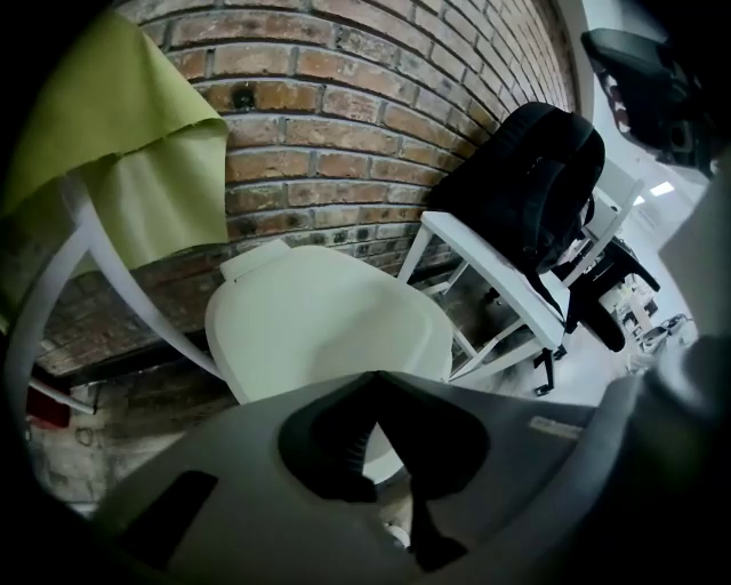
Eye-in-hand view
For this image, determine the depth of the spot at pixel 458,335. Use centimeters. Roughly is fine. Roughly 61 centimetres from the viewpoint.
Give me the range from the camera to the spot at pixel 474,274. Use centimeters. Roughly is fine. About 107 centimetres from the camera.
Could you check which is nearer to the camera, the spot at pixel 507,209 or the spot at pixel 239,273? The spot at pixel 239,273, it seems.
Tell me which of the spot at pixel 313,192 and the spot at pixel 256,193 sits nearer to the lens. The spot at pixel 256,193 is closer to the camera.
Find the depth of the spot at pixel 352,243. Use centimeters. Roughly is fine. Estimated at 47 centimetres.
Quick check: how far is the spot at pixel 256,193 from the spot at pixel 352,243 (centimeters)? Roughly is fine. I get 27 centimetres.
